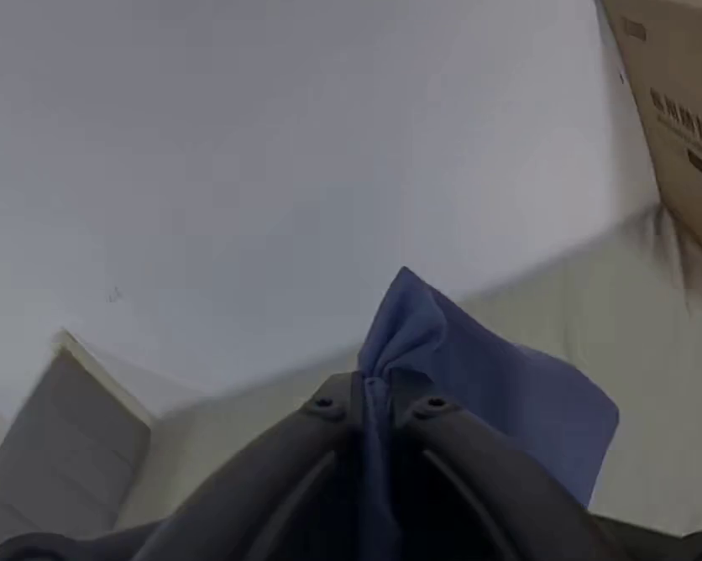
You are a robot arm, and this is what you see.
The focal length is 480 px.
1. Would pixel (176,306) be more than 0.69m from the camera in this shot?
Yes
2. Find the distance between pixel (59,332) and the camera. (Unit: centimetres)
123.9
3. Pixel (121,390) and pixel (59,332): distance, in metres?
0.245
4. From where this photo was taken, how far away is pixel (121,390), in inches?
51.1
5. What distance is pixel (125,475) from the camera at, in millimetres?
1174
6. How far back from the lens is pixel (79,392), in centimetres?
116.5
